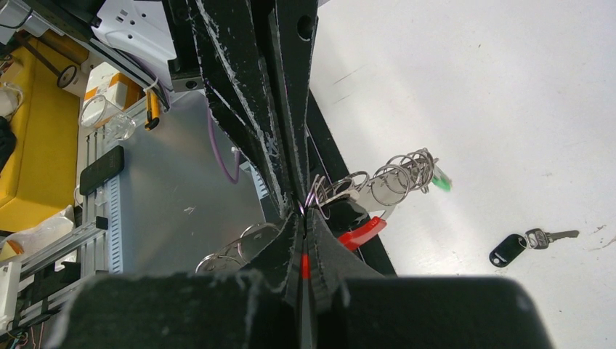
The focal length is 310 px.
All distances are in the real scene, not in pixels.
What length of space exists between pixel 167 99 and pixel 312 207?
0.731m

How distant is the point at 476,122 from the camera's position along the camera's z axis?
450mm

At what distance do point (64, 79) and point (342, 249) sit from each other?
9.853 ft

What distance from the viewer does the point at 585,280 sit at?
342mm

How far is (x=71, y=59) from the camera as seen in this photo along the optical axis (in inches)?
101.84

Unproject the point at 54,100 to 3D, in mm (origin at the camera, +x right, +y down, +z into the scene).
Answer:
(-1894, -570, 2311)

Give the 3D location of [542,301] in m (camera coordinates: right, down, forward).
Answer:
(0.265, 0.140, 0.351)

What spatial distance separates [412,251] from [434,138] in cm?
17.1

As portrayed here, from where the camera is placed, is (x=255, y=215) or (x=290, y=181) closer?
(x=290, y=181)

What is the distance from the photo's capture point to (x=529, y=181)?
39.7cm

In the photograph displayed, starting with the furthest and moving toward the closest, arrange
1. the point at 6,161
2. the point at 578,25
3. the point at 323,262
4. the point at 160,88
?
the point at 6,161 → the point at 160,88 → the point at 578,25 → the point at 323,262

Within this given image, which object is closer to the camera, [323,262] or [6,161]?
[323,262]

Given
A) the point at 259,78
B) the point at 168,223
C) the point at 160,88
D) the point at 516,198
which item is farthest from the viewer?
the point at 160,88

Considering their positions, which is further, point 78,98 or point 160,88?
point 78,98

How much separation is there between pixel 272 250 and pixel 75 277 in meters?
0.802

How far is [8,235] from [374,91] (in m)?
2.761

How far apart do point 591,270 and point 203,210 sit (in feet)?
1.882

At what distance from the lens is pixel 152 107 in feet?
2.467

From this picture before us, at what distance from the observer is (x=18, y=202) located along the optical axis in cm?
184.8

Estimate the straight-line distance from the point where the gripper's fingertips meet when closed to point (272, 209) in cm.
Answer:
39.4

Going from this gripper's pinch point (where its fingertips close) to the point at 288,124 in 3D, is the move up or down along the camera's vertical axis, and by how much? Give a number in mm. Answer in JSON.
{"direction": "up", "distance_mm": 40}

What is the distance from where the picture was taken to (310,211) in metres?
0.137

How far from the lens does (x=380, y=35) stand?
572 millimetres

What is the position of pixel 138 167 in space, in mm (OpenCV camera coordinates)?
(-393, -22, 721)

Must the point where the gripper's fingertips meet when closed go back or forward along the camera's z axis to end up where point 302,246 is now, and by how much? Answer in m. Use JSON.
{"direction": "back", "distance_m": 0.050}

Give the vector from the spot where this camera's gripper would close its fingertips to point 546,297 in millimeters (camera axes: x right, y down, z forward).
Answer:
(270, 117, 201)

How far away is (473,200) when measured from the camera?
416 mm
